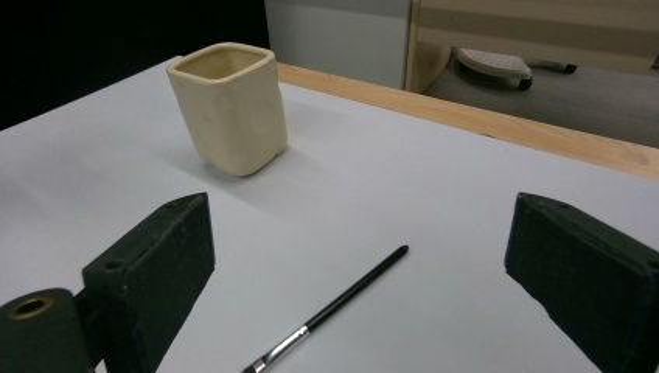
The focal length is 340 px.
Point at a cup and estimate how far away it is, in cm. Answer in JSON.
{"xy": [227, 115], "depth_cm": 29.2}
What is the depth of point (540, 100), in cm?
158.6
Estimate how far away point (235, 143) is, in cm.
31.2
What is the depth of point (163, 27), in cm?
104.0
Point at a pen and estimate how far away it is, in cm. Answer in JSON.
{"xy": [272, 353], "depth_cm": 21.4}
